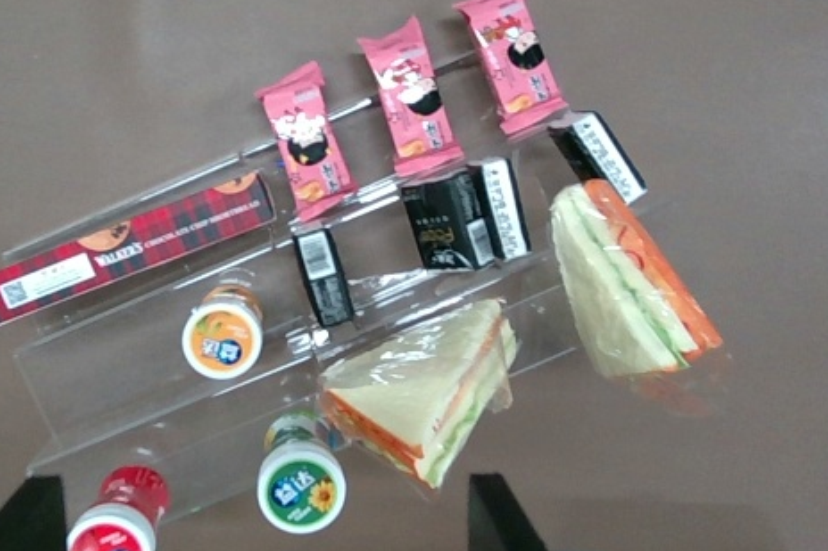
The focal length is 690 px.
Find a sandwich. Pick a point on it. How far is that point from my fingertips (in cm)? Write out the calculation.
Where the fingertips would meet: pixel (273, 481), depth ≈ 15.5 cm
Sandwich: pixel (639, 323), depth ≈ 41.6 cm
Ahead = object depth - fingertip depth = 41.6 - 15.5 = 26.1 cm
Right of the fingertips ≈ 20.6 cm
Down from the fingertips ≈ -0.5 cm
Distance = √(ahead² + right² + down²) = √(26.1² + 20.6² + (-0.5)²) = 33.3 cm
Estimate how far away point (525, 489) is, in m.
0.67
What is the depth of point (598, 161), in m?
0.50
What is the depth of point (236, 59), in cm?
62.5
